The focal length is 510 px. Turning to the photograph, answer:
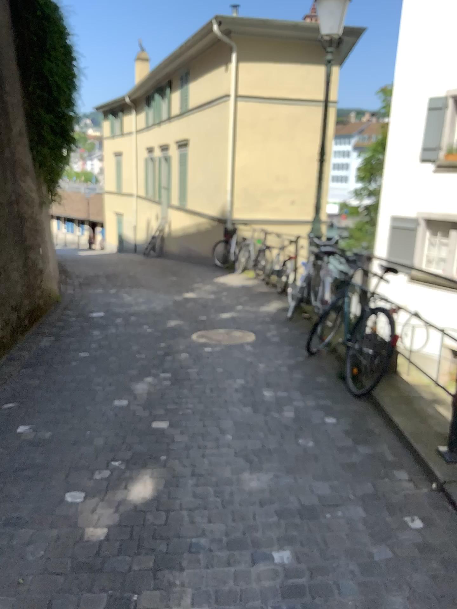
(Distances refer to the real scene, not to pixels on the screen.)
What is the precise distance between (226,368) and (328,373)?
892mm

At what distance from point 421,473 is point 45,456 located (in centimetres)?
207

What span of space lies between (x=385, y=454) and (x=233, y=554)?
1.22 meters

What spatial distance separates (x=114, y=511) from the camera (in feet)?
7.85

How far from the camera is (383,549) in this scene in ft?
6.94

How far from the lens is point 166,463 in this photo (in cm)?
284

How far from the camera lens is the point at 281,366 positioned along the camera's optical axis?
15.2ft

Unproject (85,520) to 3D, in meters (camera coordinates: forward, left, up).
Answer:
(2.32, 0.65, -0.99)

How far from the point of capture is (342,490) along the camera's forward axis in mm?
2559

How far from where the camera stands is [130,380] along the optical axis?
422cm

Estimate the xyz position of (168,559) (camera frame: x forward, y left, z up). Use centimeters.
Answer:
(207, 24, -103)

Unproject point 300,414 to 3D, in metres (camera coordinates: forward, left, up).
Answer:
(3.54, -0.48, -0.77)

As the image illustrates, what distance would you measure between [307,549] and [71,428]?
180 centimetres

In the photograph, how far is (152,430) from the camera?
3.27m

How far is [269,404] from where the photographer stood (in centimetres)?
372

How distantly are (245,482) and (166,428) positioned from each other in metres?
0.84

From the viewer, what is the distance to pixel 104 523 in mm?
2303
